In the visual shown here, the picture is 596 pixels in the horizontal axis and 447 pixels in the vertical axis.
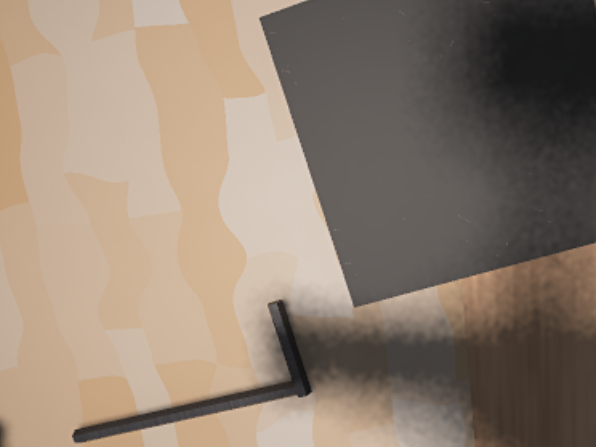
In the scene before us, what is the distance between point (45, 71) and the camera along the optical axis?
0.641 feet

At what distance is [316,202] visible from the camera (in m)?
0.179

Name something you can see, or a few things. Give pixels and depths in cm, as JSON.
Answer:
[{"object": "hex key", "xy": [223, 402], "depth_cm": 19.3}, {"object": "tile", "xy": [459, 111], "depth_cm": 15.9}]

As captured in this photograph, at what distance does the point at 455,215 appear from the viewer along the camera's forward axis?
0.535 feet

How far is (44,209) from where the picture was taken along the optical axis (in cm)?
20.3

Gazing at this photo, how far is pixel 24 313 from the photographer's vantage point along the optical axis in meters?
0.212

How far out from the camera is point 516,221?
0.521ft
